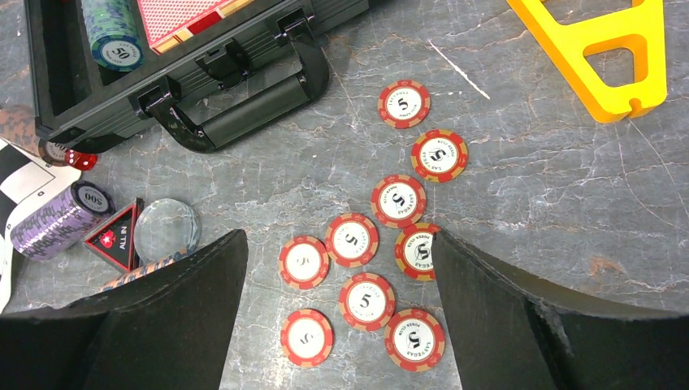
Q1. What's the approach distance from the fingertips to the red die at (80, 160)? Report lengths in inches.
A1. Around 5.9 in to go.

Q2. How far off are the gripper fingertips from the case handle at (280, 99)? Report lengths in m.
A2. Looks like 0.164 m.

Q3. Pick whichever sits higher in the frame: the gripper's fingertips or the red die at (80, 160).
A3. In the frame, the red die at (80, 160) appears higher than the gripper's fingertips.

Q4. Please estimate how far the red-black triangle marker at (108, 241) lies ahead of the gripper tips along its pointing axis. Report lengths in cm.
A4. 8.1 cm or so.

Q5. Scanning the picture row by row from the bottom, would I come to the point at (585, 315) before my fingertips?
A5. Yes.

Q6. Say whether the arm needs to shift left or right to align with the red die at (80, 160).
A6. The red die at (80, 160)? left.

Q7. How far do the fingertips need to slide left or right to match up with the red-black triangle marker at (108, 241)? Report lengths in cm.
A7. Just about 20.5 cm left.

